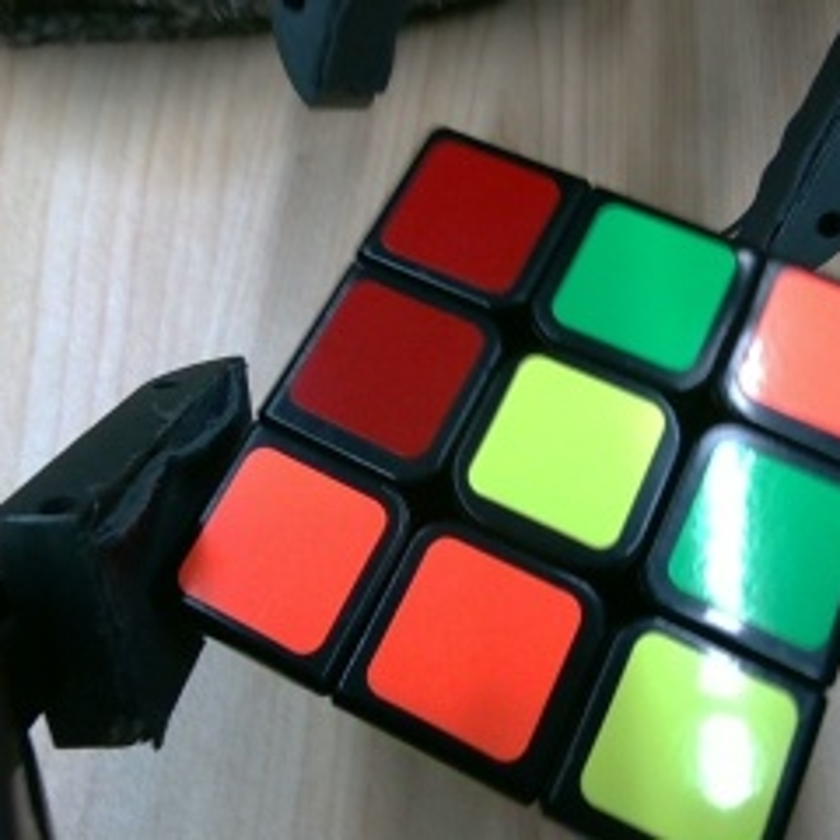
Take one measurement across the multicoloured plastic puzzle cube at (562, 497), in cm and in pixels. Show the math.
True span: about 4.9 cm
Endpoints: (458, 763), (672, 219)
Span in pixels = sqrt((672 - 458)^2 + (763 - 219)^2) = 585 px
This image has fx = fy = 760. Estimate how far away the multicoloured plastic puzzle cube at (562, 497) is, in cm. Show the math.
Distance from the camera = focal length * true span / span in pixels = 760 * 4.9 / 585 = 6.4 cm
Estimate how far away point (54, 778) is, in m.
0.112
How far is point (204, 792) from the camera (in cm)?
11.1
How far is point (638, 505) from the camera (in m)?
0.062
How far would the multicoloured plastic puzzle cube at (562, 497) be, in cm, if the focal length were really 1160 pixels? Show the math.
Distance from the camera = focal length * true span / span in pixels = 1160 * 4.9 / 585 = 9.7 cm
